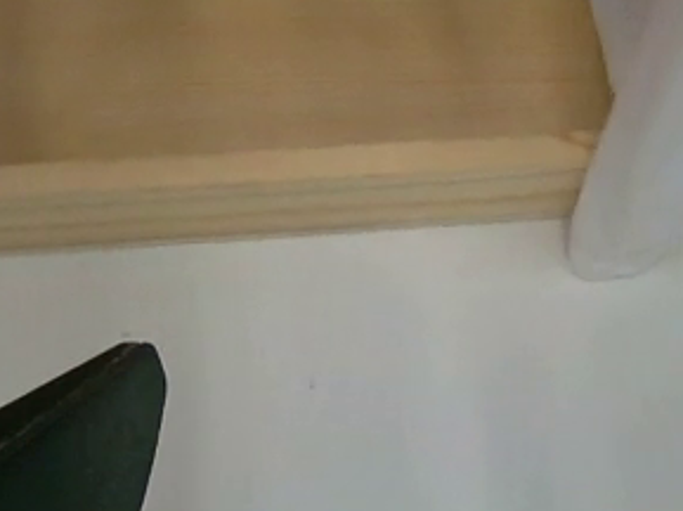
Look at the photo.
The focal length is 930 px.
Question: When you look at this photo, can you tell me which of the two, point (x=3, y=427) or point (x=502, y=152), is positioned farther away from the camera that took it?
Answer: point (x=502, y=152)

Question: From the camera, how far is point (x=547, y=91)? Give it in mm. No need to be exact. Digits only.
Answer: 475

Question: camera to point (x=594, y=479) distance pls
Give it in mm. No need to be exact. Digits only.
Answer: 391

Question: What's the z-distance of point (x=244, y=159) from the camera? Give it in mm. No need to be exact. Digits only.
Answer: 400

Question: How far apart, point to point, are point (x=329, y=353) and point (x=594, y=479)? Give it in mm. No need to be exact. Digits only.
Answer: 128

